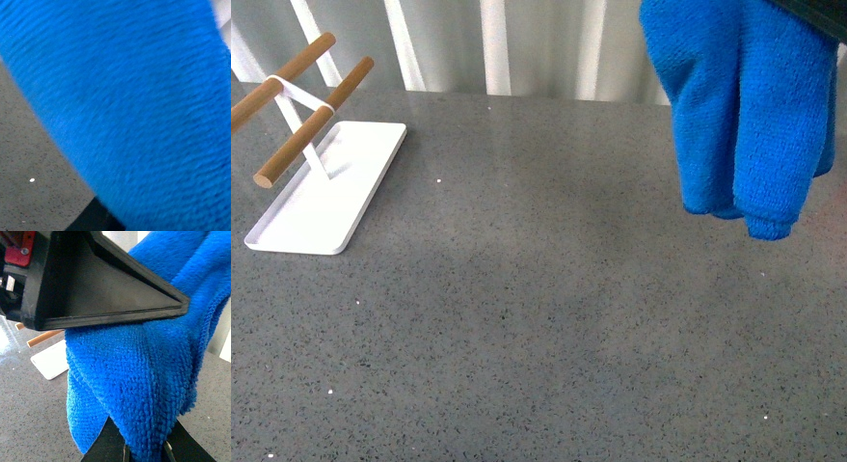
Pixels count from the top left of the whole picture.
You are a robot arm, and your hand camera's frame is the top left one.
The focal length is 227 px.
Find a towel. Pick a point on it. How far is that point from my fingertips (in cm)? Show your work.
Where the fingertips would meet: pixel (166, 172), depth: about 10.2 cm
Towel: pixel (135, 110), depth: about 6.0 cm
Forward = object depth - fingertip depth = 6.0 - 10.2 = -4.2 cm
Right of the fingertips: about -1.2 cm
Down from the fingertips: about -2.5 cm
Distance = sqrt(forward^2 + right^2 + down^2) = sqrt((-4.2)^2 + (-1.2)^2 + (-2.5)^2) = 5.0 cm
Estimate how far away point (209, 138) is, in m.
0.062
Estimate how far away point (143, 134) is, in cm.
6.1
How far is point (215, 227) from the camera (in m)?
0.063
